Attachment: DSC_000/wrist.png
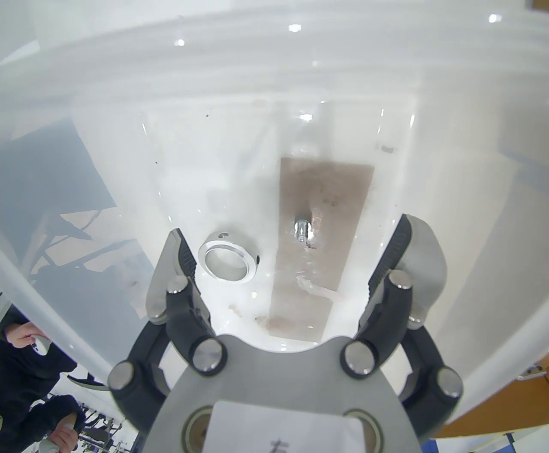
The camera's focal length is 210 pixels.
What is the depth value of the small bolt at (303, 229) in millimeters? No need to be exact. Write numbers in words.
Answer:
One hundred fifty-eight millimetres
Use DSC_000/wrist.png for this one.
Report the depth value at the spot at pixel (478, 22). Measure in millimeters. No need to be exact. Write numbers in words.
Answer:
Eighty-nine millimetres
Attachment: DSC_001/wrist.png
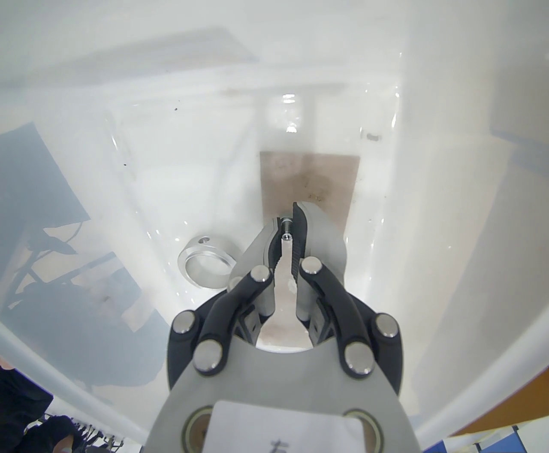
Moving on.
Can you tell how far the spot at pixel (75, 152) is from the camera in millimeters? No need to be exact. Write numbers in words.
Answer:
One hundred twenty-three millimetres
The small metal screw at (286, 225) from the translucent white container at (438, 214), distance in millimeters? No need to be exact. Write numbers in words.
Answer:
One hundred seven millimetres
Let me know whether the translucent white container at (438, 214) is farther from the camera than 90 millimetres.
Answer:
Yes
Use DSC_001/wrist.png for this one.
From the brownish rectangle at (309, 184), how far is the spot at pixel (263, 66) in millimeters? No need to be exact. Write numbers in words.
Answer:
Sixty-nine millimetres
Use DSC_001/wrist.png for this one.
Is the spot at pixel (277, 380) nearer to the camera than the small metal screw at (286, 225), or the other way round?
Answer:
The spot at pixel (277, 380)
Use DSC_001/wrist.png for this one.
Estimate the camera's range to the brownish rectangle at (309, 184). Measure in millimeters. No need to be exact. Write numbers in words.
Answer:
One hundred thirty-two millimetres
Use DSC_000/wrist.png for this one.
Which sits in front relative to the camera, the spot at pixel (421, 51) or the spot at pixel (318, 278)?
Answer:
The spot at pixel (421, 51)
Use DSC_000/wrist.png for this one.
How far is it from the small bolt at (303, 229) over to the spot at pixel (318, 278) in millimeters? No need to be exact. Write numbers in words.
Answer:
Fifty-eight millimetres
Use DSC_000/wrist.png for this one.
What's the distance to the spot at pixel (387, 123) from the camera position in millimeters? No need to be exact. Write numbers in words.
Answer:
One hundred eighteen millimetres
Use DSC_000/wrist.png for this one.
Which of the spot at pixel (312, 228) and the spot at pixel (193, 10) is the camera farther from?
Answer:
The spot at pixel (312, 228)
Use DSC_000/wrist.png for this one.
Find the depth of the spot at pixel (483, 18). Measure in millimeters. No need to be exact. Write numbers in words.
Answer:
Eighty-eight millimetres
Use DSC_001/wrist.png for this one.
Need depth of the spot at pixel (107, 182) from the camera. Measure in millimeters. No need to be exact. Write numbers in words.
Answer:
One hundred thirty-four millimetres
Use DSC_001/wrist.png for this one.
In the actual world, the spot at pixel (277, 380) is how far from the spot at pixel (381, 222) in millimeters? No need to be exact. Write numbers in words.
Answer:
One hundred twenty-four millimetres
